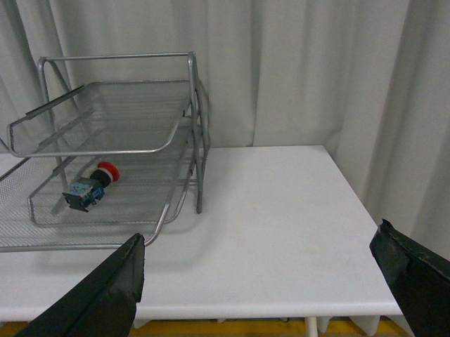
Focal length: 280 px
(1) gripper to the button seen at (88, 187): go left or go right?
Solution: Easy: left.
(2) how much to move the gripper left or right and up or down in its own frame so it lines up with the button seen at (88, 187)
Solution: The gripper should go 21.3 centimeters to the left and 15.9 centimeters down.
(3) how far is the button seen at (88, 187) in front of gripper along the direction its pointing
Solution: Close to 27.3 centimeters.
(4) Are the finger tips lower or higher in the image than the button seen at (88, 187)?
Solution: The finger tips are lower in the image.
